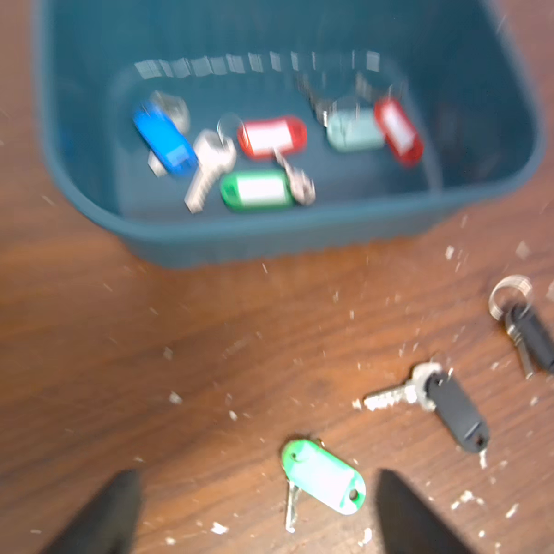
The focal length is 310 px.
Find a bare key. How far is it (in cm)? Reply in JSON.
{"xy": [214, 148], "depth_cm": 21.1}
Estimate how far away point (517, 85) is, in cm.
17.6
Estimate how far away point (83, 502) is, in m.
0.157
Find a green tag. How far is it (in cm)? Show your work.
Position in the image: (316, 470)
Edges: (283, 449), (363, 503)
Span in pixels = √((363 − 283)² + (503 − 449)²) = 97 px
Actual span ≈ 5.2 cm
Depth = focal length × actual span ÷ span in pixels = 310 × 5.2 ÷ 97 = 16.6 cm
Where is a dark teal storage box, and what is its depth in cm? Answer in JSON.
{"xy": [218, 52], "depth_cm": 22.2}
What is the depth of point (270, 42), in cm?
22.5
